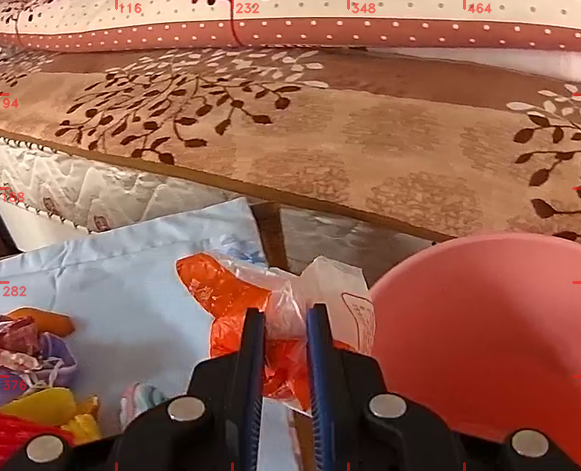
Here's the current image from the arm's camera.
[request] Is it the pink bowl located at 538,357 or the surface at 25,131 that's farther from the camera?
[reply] the surface at 25,131
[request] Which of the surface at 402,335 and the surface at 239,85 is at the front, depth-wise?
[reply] the surface at 402,335
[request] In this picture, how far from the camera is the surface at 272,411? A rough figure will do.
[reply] around 248 millimetres
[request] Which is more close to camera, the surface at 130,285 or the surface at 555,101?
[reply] the surface at 130,285
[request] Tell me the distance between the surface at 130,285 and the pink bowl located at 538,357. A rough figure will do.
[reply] around 332 millimetres
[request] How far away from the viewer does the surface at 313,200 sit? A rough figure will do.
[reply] around 439 millimetres
